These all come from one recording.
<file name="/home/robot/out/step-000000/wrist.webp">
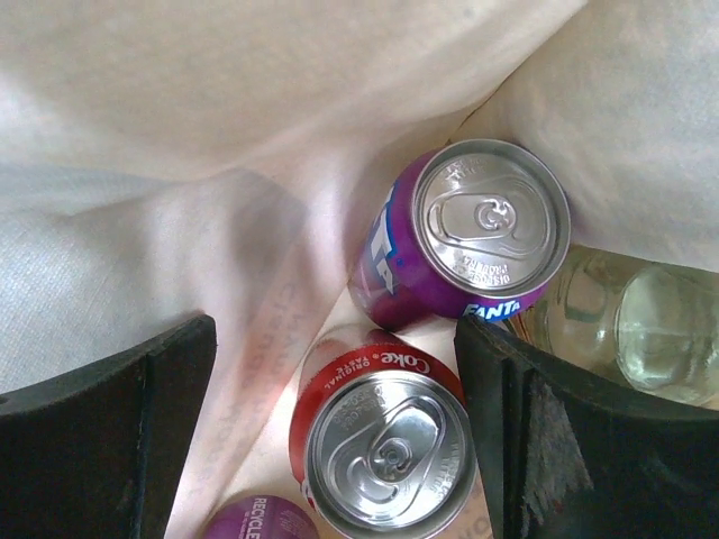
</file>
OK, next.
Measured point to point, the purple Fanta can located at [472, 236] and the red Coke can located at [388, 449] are 7cm apart.
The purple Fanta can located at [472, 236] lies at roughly 14cm from the camera.
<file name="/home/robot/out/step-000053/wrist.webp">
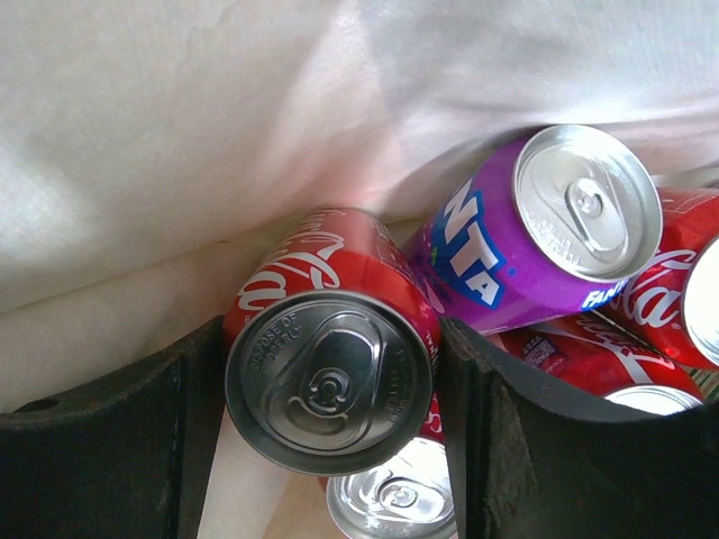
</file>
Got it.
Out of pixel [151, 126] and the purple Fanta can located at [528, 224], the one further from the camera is the purple Fanta can located at [528, 224].
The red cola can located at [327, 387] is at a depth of 11cm.
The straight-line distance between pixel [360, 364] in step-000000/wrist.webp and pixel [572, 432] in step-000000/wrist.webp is 8cm.
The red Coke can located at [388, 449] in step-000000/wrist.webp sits 14cm from the camera.
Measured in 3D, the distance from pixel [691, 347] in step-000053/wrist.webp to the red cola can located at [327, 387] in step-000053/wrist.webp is 13cm.
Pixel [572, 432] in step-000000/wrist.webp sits 8cm from the camera.
